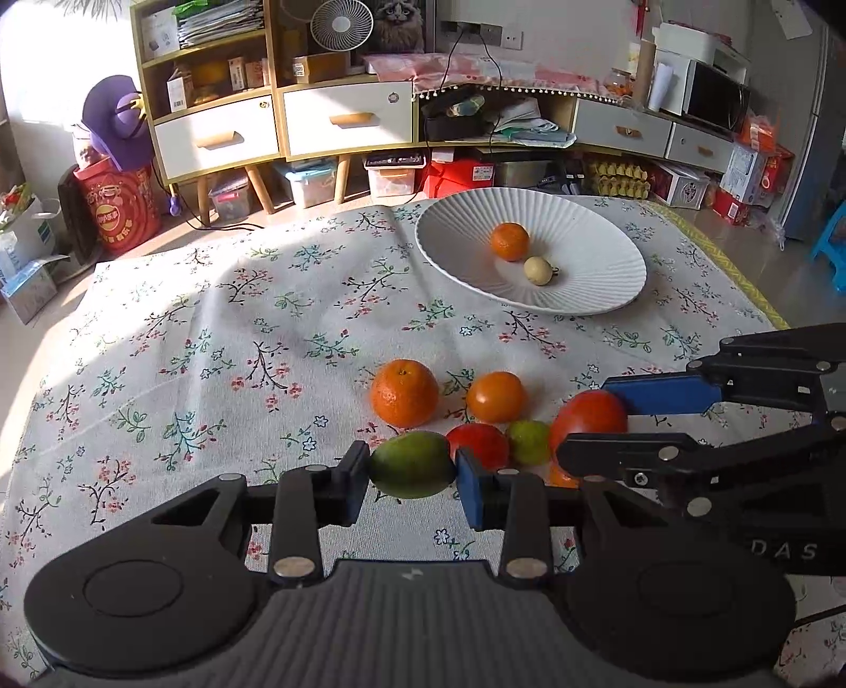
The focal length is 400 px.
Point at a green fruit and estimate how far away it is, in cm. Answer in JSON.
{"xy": [410, 467], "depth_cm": 14.3}
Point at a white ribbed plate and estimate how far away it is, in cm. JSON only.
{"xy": [603, 268], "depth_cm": 32.8}
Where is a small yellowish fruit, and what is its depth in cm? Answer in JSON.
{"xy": [539, 271], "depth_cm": 32.0}
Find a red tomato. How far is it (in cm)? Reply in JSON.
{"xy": [489, 445], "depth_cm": 20.5}
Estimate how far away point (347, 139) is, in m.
0.996
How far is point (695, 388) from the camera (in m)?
0.129
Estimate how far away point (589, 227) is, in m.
0.362
